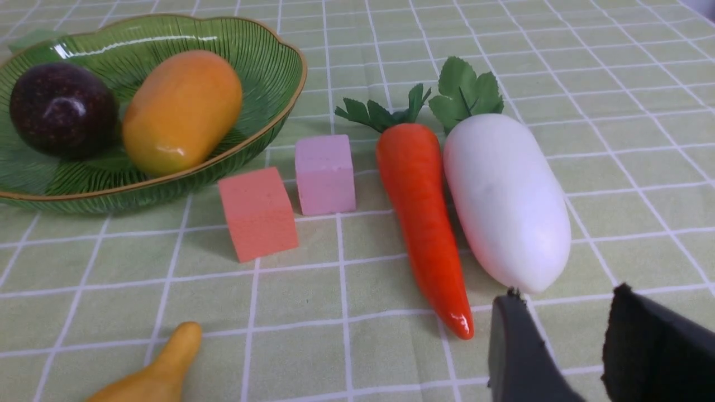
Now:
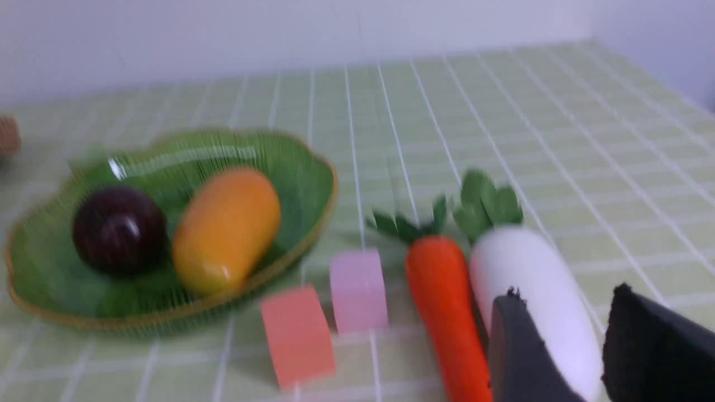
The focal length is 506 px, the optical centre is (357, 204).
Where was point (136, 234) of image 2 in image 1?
[82, 114]
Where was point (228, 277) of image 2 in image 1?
[183, 157]
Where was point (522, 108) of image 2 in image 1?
[508, 4]
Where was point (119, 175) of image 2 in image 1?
[66, 58]
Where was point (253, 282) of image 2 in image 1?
[210, 162]
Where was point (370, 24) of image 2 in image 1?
out of view
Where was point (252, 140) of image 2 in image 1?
[214, 21]
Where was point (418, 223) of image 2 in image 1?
[391, 112]
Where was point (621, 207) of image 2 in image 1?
[603, 102]
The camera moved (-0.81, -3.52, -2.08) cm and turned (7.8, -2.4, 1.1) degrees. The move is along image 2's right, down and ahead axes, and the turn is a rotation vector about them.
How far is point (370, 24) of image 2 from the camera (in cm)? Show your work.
Same point in image 1: out of view, so can't triangulate
Estimated depth: about 78.6 cm
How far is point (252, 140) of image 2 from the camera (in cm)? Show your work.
Same point in image 1: (214, 21)
Lens distortion: small
With the camera's turn undone = (214, 21) rotated by (-7.8, 2.4, -1.1) degrees = (239, 100)
Shift in y = 100 - 140 = -40 px
Pixels from centre = 100 - 204 = -104 px
Depth = (focal length * move down - pixels from centre * move ahead) / shift = (506 * (-3.52) - (-104) * (-2.08)) / (-40) = (-1781.12 - 216.32) / (-40) = -1997.44 / (-40) = 49.9 cm
